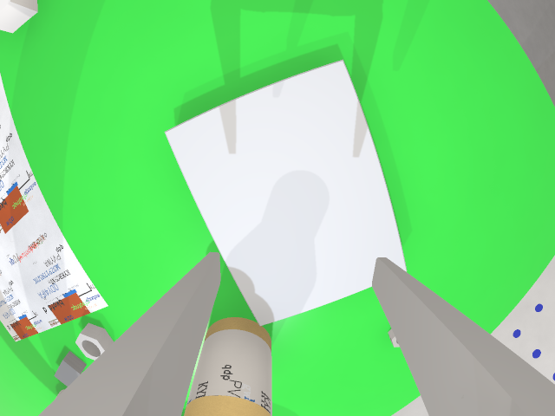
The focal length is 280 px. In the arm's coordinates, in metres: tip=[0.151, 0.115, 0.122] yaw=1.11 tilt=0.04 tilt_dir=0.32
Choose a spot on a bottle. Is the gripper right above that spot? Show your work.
Bottle: pixel (233, 371)
Where the gripper would land: (289, 220)
Gap right in the image: about -0.031 m
Gap up in the image: about -0.088 m
Image right, in the arm's axes = (cos(yaw), sin(yaw)) = (cos(1.11), sin(1.11)) = (0.445, 0.896)
Image up, in the arm's axes = (-sin(yaw), cos(yaw)) = (-0.896, 0.445)
Move = gap right * image right + gap up * image up = -0.031 * (0.445, 0.896) + (-0.088) * (-0.896, 0.445) = (0.065, -0.067) m
New position = tip + move = (0.151, 0.115) + (0.065, -0.067) = (0.216, 0.048) m
Distance to move = sqrt(0.065^2 + (-0.067)^2) = 0.093 m
Lined up (within 0.02 m)? 0.093 >= 0.02, so no
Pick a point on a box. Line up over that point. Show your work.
Box: pixel (291, 191)
Where the gripper would land: (289, 220)
Gap right in the image: about 0.000 m
Gap up in the image: about 0.017 m
Image right, in the arm's axes = (cos(yaw), sin(yaw)) = (cos(1.11), sin(1.11)) = (0.445, 0.896)
Image up, in the arm's axes = (-sin(yaw), cos(yaw)) = (-0.896, 0.445)
Move = gap right * image right + gap up * image up = 0.000 * (0.445, 0.896) + 0.017 * (-0.896, 0.445) = (-0.015, 0.008) m
New position = tip + move = (0.151, 0.115) + (-0.015, 0.008) = (0.136, 0.123) m
Distance to move = sqrt((-0.015)^2 + 0.008^2) = 0.017 m
Already lined up (within 0.02 m)? 0.017 < 0.02, so yes
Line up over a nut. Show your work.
Nut: pixel (95, 337)
Where the gripper would land: (289, 220)
Gap right in the image: about -0.162 m
Gap up in the image: about -0.119 m
Image right, in the arm's axes = (cos(yaw), sin(yaw)) = (cos(1.11), sin(1.11)) = (0.445, 0.896)
Image up, in the arm's axes = (-sin(yaw), cos(yaw)) = (-0.896, 0.445)
Move = gap right * image right + gap up * image up = -0.162 * (0.445, 0.896) + (-0.119) * (-0.896, 0.445) = (0.035, -0.198) m
New position = tip + move = (0.151, 0.115) + (0.035, -0.198) = (0.186, -0.083) m
Distance to move = sqrt(0.035^2 + (-0.198)^2) = 0.201 m
Already lined up (within 0.02 m)? 0.201 >= 0.02, so no
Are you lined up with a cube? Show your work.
Cube: pixel (20, 18)
Where the gripper would land: (289, 220)
Gap right in the image: about -0.224 m
Gap up in the image: about 0.157 m
Image right, in the arm's axes = (cos(yaw), sin(yaw)) = (cos(1.11), sin(1.11)) = (0.445, 0.896)
Image up, in the arm's axes = (-sin(yaw), cos(yaw)) = (-0.896, 0.445)
Move = gap right * image right + gap up * image up = -0.224 * (0.445, 0.896) + 0.157 * (-0.896, 0.445) = (-0.240, -0.131) m
New position = tip + move = (0.151, 0.115) + (-0.240, -0.131) = (-0.089, -0.016) m
Distance to move = sqrt((-0.240)^2 + (-0.131)^2) = 0.273 m
Lined up (within 0.02 m)? 0.273 >= 0.02, so no
